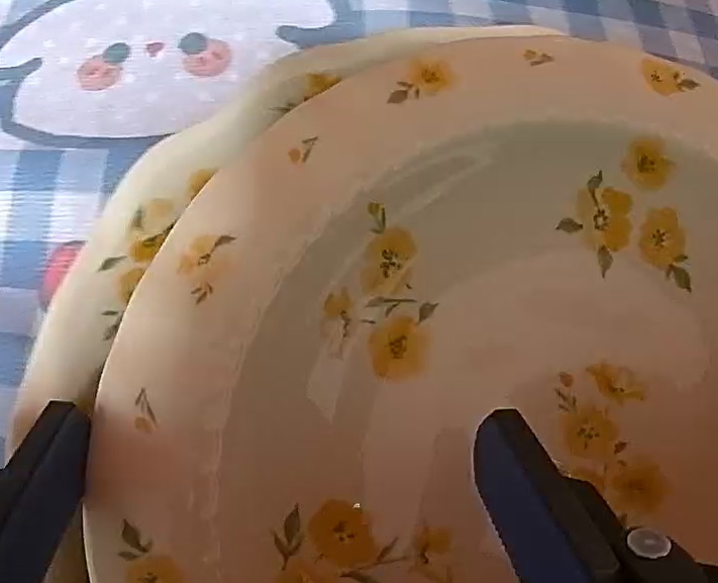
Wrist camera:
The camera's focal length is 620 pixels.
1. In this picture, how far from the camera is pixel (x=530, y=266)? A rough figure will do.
roughly 14 centimetres
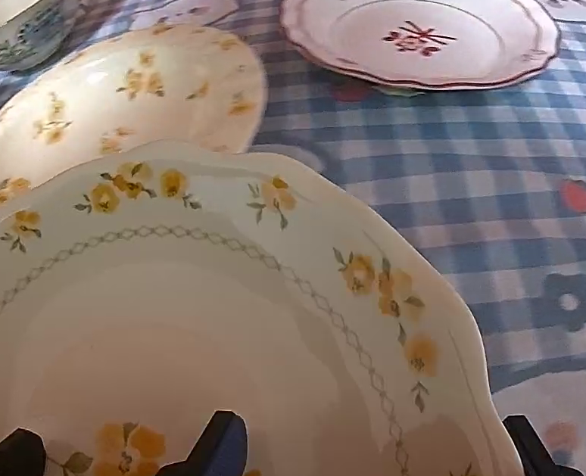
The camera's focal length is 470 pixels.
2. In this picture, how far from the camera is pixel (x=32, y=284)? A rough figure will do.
roughly 15 centimetres
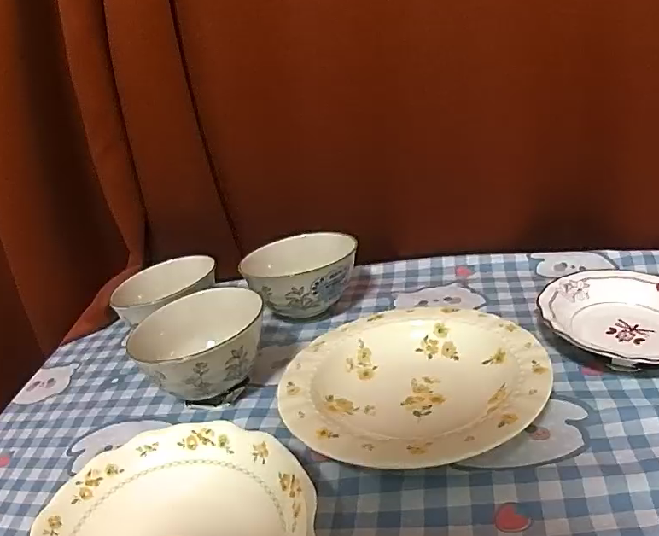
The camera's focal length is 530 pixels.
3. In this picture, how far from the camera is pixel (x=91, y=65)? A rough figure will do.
roughly 57 centimetres
